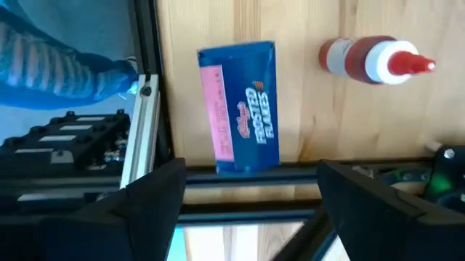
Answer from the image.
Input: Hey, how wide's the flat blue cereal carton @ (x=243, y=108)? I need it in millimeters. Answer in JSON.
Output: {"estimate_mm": 37}
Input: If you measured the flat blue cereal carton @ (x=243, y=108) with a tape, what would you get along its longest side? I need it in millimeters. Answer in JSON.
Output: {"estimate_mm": 72}
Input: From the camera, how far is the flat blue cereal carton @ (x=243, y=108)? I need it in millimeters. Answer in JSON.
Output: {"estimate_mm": 126}
